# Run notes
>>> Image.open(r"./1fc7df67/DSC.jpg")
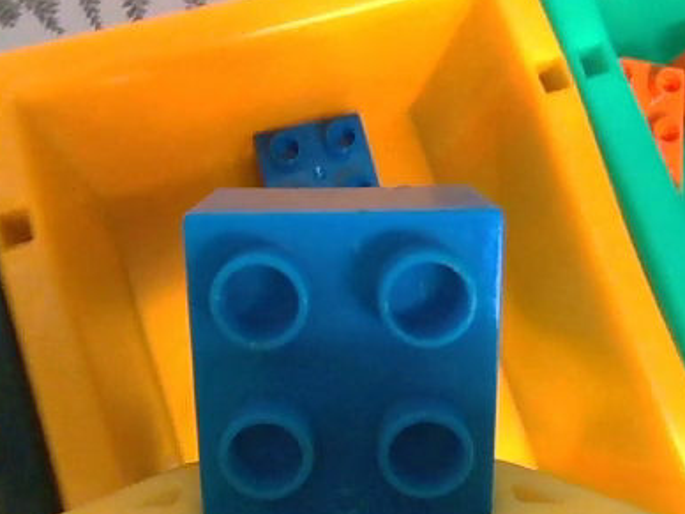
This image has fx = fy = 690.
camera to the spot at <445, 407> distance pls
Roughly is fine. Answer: The camera is 0.07 meters from the spot at <445, 407>.
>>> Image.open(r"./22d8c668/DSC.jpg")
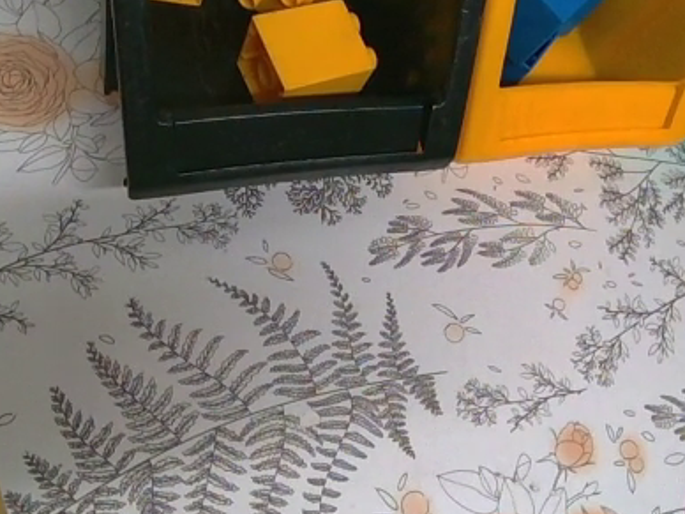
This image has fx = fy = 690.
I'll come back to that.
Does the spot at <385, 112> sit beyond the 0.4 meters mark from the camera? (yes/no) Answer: No
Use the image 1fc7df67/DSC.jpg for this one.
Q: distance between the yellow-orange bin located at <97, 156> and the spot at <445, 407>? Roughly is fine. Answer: Looks like 0.13 meters.
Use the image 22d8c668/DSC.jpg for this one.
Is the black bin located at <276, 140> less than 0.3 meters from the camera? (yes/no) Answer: Yes
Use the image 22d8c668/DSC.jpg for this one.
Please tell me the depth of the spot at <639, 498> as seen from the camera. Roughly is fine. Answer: It's roughly 0.28 meters from the lens.
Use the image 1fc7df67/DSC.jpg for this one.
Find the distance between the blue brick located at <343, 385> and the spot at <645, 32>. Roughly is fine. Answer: Roughly 0.19 meters.
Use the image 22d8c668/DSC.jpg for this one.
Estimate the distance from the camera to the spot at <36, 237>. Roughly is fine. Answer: About 0.23 meters.
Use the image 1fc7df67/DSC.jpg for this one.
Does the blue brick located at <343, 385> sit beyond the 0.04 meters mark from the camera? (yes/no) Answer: Yes
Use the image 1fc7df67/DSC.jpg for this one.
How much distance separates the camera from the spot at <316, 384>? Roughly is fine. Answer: It's about 0.07 meters away.
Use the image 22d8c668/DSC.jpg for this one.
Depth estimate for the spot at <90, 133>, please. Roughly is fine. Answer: About 0.25 meters from the camera.
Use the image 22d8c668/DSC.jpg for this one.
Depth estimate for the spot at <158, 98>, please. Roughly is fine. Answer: 0.26 meters from the camera.
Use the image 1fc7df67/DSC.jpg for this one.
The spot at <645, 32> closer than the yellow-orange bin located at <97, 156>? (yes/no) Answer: No
